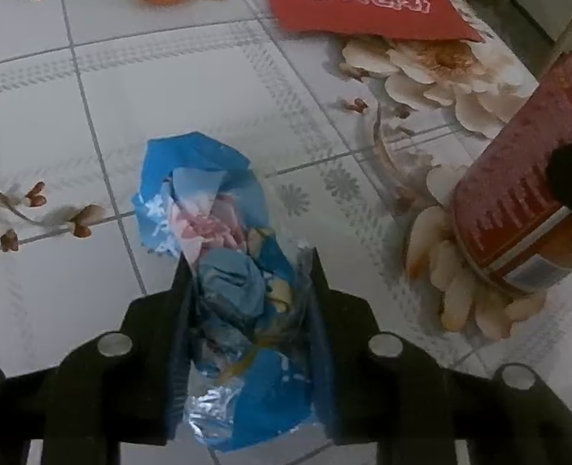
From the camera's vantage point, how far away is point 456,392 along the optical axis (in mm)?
76

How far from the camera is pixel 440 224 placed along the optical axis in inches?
7.04

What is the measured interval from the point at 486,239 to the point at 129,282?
0.419ft

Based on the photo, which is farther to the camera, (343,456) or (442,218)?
(442,218)

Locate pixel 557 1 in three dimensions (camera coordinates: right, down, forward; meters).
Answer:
(1.046, -0.790, 1.246)

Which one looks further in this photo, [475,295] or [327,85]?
[327,85]

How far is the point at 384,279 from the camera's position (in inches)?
6.34

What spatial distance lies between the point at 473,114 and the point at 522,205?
0.104 metres

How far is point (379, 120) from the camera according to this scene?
7.89 inches

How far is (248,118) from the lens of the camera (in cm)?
18.1

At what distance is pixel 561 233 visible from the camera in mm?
128

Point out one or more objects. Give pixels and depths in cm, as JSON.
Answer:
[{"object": "crumpled blue wrapper", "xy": [220, 263], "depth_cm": 10.3}]

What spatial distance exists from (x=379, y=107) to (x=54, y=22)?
16.9 centimetres

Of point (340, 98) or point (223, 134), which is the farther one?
point (340, 98)

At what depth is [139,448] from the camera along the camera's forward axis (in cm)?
11.3

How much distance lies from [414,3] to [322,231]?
0.637 ft

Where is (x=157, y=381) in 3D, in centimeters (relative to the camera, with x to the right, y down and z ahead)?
(-2.3, 2.8, 7.5)

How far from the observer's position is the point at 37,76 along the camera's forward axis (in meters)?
0.163
